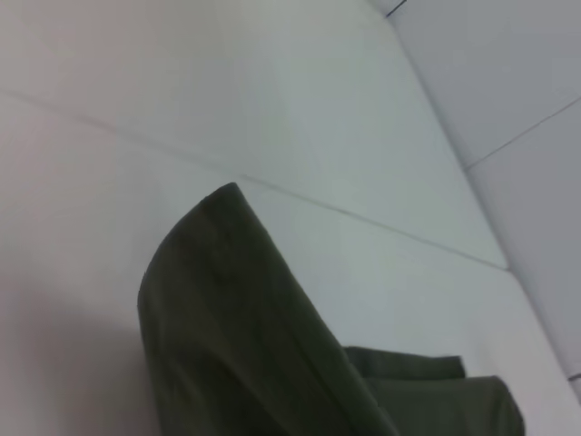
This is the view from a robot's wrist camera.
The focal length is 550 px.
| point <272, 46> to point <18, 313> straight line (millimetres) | 463 |
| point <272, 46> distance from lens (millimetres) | 634 |
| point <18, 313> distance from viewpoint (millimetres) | 255 |
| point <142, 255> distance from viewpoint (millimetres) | 328 |
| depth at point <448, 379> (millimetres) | 523 |
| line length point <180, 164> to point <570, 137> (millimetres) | 719 |
